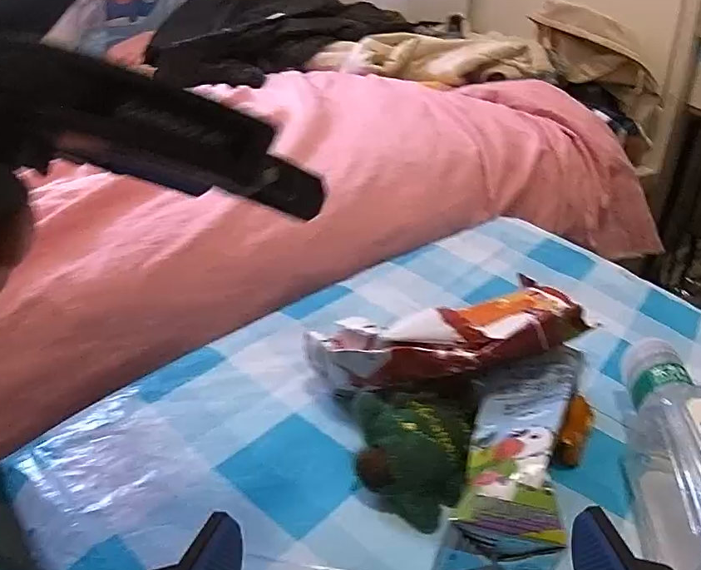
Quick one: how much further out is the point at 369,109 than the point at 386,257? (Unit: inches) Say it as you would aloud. Nine inches
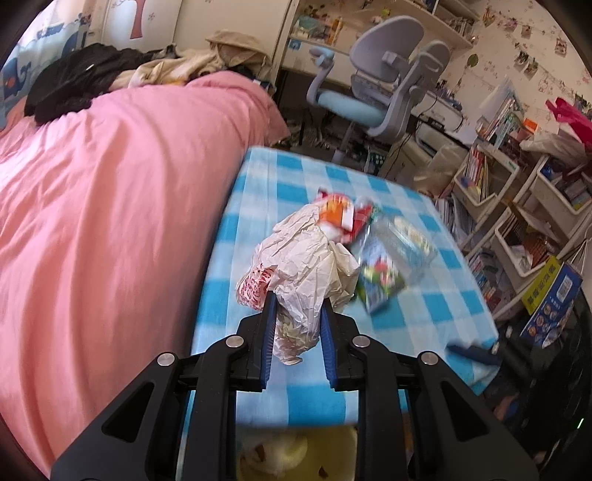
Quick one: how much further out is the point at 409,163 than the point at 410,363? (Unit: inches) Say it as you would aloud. Forty-four inches
